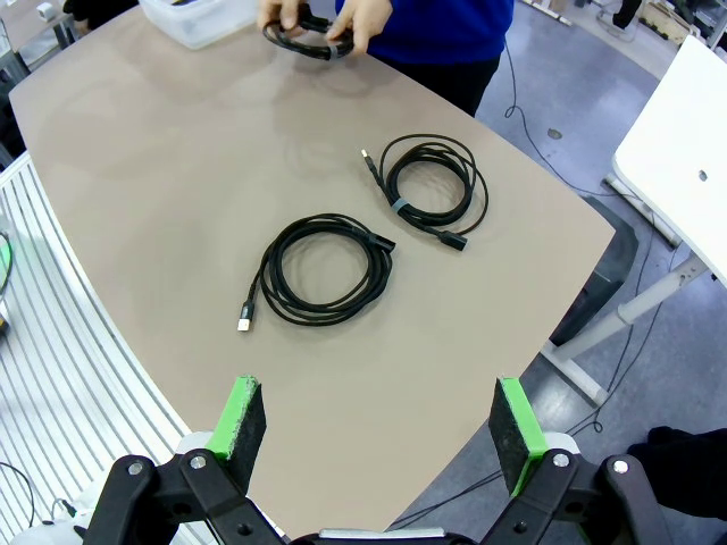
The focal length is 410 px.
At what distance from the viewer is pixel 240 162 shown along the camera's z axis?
554mm

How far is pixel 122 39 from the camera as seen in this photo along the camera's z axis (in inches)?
28.18

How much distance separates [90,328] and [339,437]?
481 mm

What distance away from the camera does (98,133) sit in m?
0.581

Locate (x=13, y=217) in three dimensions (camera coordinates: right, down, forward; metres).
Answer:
(-0.804, -0.146, 0.678)

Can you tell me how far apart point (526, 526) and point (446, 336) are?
1.273ft

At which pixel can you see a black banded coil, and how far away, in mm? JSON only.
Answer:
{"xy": [397, 204], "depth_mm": 511}

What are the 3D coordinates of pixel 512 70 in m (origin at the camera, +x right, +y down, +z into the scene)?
(0.882, -1.258, 2.127)

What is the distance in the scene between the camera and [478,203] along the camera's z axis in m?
0.543

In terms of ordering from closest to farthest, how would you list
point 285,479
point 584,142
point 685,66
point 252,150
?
point 285,479 → point 252,150 → point 685,66 → point 584,142

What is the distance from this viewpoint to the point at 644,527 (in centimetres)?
6.9

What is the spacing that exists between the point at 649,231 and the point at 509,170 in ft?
5.232

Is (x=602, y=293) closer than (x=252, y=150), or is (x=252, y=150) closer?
(x=252, y=150)

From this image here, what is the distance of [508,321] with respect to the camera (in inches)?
18.65

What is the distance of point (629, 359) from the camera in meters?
1.352

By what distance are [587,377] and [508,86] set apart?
5.371 ft

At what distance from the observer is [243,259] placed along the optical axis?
49.1 centimetres

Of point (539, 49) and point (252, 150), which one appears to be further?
point (539, 49)
